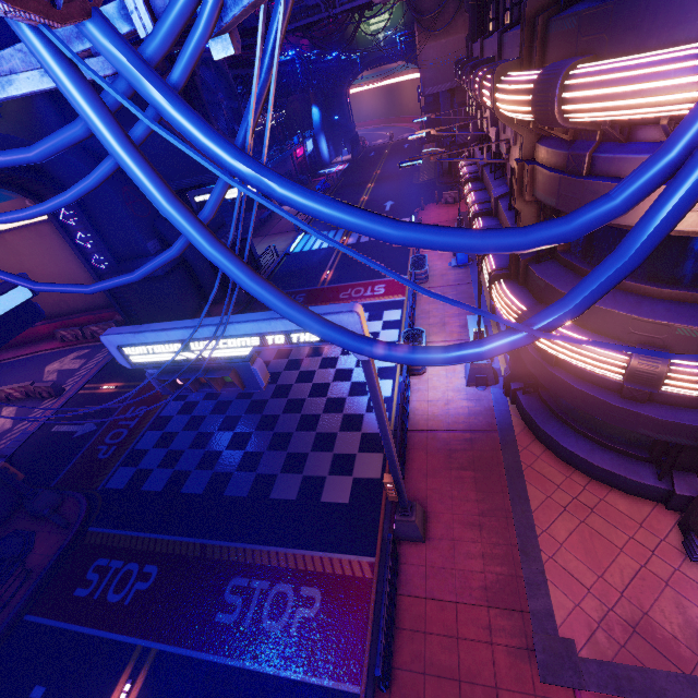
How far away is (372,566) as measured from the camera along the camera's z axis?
9.37 metres

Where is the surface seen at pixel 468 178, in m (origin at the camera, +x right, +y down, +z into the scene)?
(5.98, -8.55, 17.48)

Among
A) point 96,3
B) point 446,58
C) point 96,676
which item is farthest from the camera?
point 446,58

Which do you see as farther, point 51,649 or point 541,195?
point 51,649

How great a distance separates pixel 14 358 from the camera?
84.3 ft

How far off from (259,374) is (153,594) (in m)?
8.41

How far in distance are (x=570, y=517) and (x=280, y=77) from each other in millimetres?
38299

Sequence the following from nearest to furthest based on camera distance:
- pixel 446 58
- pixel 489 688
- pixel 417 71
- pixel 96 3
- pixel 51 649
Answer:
pixel 96 3 < pixel 489 688 < pixel 51 649 < pixel 446 58 < pixel 417 71

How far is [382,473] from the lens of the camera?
11461 mm

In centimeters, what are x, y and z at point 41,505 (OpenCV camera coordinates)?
(-1133, 578, 1288)

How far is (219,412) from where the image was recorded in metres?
15.7

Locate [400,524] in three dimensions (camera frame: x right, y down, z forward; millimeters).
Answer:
(1370, 4628, 9227)

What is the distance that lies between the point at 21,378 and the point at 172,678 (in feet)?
76.1

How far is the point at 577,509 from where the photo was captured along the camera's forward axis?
9133 millimetres

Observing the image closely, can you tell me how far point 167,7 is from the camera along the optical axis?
253cm

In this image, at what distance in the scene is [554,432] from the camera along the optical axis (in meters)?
10.2

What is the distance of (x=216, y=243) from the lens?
2980mm

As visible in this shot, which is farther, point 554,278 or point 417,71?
point 417,71

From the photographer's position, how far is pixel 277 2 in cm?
250

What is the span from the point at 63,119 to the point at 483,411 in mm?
23146

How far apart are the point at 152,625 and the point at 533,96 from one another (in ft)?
48.8

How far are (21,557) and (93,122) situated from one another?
15764 millimetres

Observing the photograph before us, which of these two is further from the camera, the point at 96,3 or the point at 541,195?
the point at 541,195
